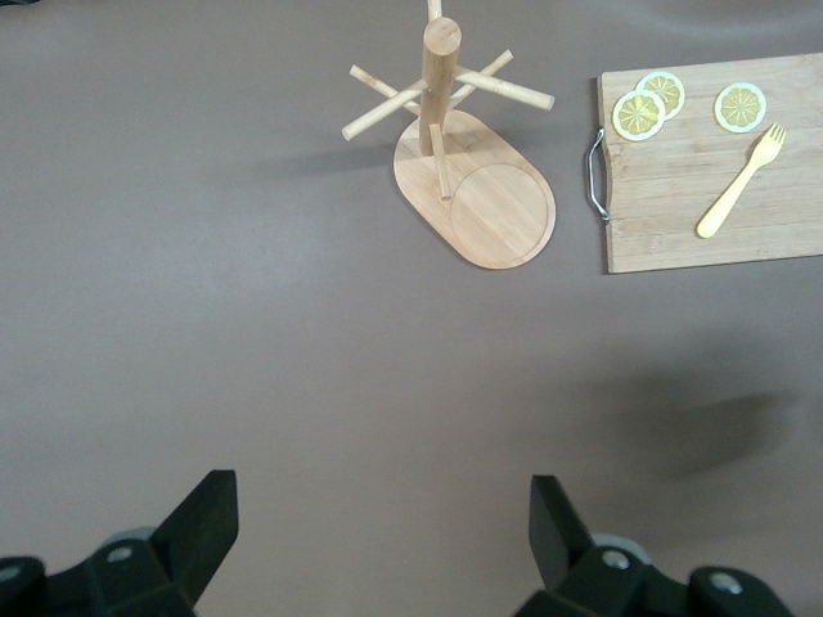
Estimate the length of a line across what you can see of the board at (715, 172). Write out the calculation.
True size ≈ 23.7 cm
Endpoints: (706, 64), (724, 263)
Size in pixels = sqrt((724 - 706)^2 + (263 - 64)^2) = 200 px
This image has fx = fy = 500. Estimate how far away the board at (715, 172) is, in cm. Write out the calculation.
Depth = focal length * true size / size in pixels = 500 * 23.7 / 200 = 59.2 cm
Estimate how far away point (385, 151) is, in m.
0.609
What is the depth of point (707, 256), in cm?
60.5
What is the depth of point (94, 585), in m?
0.099
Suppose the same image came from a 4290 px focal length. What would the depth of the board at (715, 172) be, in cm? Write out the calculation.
Depth = focal length * true size / size in pixels = 4290 * 23.7 / 200 = 508.4 cm
